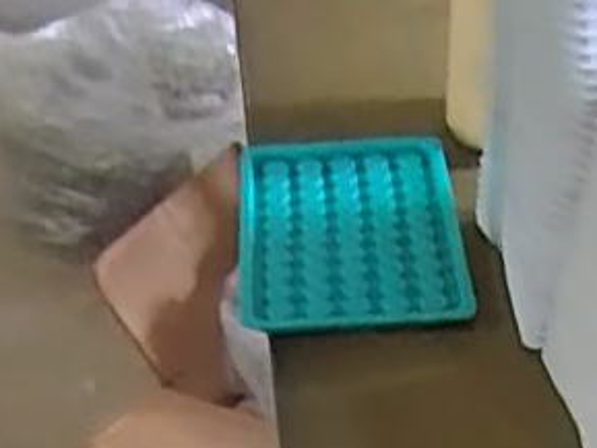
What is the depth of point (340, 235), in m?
0.527
